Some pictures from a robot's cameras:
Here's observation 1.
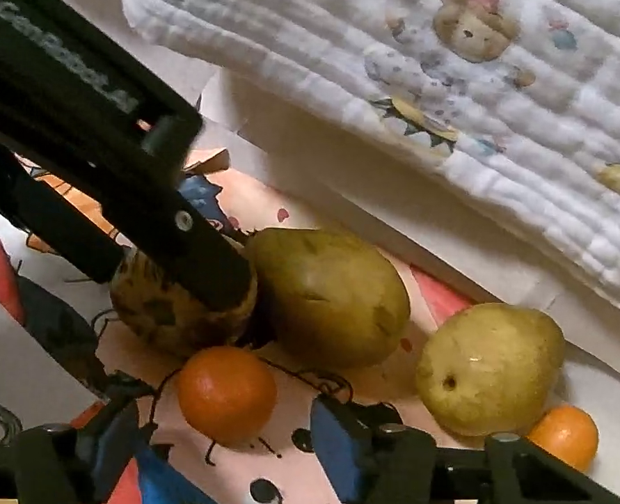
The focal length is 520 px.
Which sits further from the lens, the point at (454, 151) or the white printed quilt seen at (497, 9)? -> The point at (454, 151)
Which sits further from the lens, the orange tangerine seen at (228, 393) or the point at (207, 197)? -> The point at (207, 197)
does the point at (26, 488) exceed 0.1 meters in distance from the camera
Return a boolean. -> False
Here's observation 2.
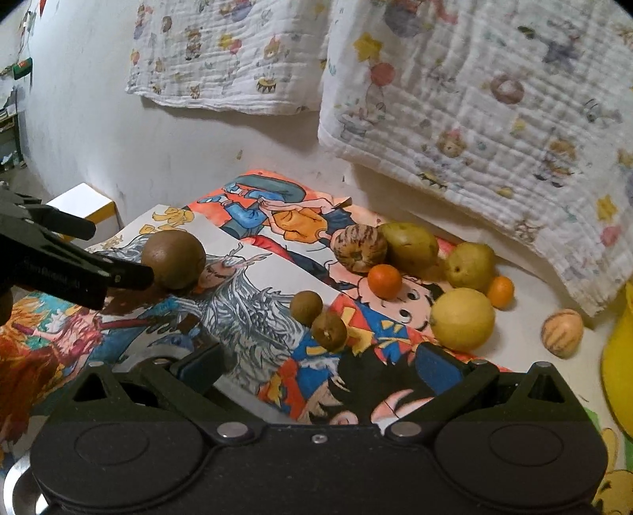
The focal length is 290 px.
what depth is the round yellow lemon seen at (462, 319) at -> ~0.220 meters
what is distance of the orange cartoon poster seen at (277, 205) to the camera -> ~0.380 meters
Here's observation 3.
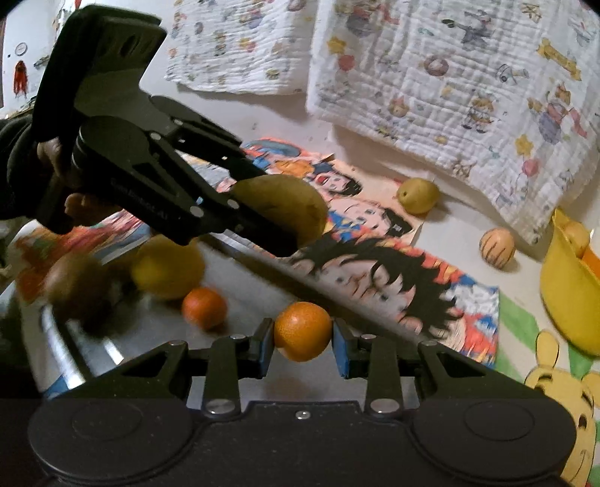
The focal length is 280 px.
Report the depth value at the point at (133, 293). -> ~0.219 meters
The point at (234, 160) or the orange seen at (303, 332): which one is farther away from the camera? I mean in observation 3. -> The point at (234, 160)
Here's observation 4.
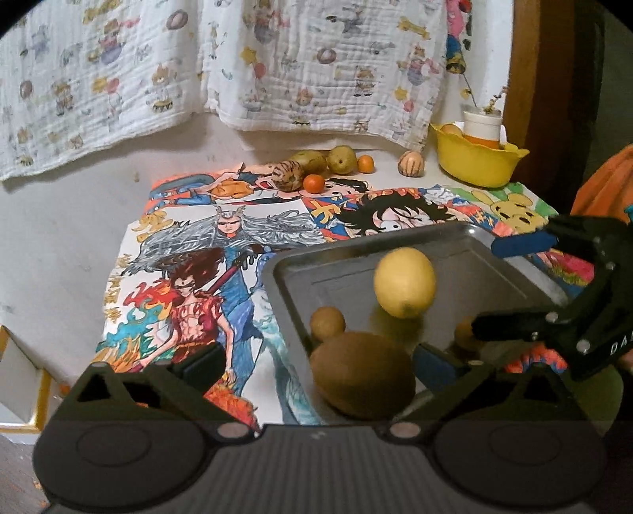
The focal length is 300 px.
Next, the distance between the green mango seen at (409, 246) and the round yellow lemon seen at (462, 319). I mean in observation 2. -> ~0.100 meters
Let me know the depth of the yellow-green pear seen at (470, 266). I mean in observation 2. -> ~0.284 meters
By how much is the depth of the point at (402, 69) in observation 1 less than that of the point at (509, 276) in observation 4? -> 0.108 meters
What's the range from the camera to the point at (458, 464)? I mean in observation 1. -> ~0.087 meters
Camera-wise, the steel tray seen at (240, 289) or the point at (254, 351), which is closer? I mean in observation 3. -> The point at (254, 351)
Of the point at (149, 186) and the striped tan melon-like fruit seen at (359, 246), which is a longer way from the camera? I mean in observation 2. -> The point at (149, 186)
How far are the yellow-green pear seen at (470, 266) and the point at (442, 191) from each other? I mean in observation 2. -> ~0.086 meters
